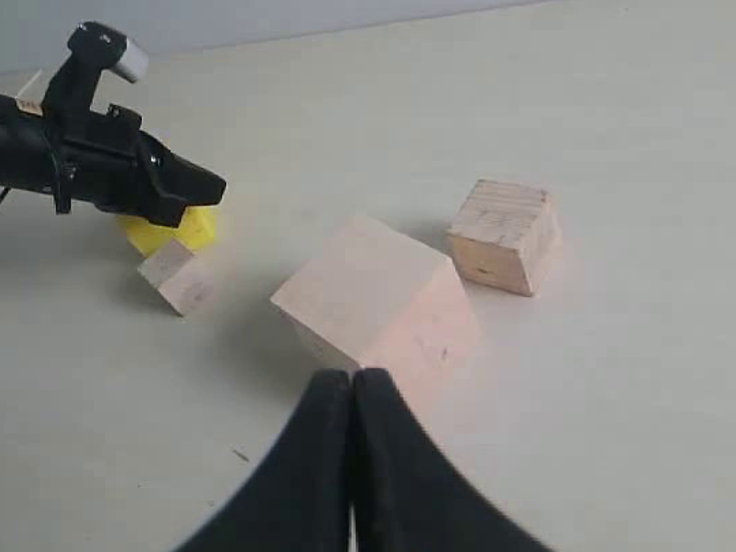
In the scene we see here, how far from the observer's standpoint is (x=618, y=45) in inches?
21.61

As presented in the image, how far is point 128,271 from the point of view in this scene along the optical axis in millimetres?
595

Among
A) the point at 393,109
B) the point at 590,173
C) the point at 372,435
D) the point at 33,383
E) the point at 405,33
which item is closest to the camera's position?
the point at 372,435

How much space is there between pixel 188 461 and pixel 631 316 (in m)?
0.29

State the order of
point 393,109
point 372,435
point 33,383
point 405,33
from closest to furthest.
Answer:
1. point 372,435
2. point 33,383
3. point 393,109
4. point 405,33

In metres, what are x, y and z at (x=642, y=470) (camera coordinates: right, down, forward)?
(0.136, 0.096, 0.348)

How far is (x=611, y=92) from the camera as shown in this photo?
1.702 ft

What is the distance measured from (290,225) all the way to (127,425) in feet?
0.65

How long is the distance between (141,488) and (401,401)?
0.40 metres

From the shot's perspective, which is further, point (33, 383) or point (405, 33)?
point (405, 33)

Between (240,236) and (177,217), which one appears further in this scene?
(240,236)

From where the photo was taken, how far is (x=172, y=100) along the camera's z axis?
0.76m

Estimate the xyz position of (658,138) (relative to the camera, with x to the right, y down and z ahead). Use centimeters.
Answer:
(20.3, -9.7, 47.6)

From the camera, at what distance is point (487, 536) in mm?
71

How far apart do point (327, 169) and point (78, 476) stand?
30.6 cm

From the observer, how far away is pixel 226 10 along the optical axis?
749 mm

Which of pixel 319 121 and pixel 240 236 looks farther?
pixel 319 121

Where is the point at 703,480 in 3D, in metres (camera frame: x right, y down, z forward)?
(0.160, 0.097, 0.337)

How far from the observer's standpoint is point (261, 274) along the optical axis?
1.750 feet

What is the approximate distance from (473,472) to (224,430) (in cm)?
17.2

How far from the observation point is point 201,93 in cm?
74.5

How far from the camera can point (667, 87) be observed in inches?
19.77

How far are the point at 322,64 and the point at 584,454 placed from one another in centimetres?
48.3
